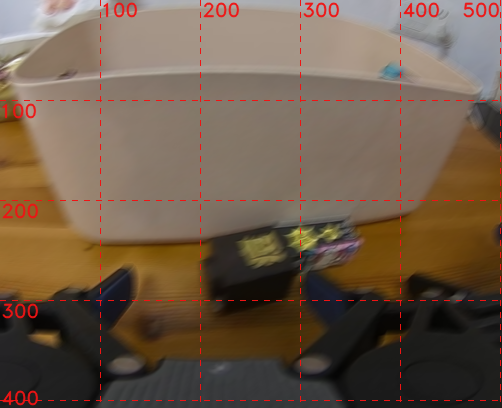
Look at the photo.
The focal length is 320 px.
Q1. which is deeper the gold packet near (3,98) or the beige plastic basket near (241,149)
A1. the gold packet

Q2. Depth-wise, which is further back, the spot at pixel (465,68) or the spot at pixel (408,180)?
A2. the spot at pixel (465,68)

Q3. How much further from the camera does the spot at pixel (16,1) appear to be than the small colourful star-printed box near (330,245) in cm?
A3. 18.5 cm

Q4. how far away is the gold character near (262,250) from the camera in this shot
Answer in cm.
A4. 16.5 cm

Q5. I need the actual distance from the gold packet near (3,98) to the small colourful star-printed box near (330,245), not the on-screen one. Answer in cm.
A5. 39.8 cm

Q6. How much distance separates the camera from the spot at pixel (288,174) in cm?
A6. 16.3 cm

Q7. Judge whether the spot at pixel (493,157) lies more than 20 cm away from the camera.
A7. yes

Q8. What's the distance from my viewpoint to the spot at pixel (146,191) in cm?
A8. 15.6 cm

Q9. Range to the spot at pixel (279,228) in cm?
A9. 17.8 cm

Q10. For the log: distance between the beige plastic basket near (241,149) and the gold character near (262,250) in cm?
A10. 5.5 cm

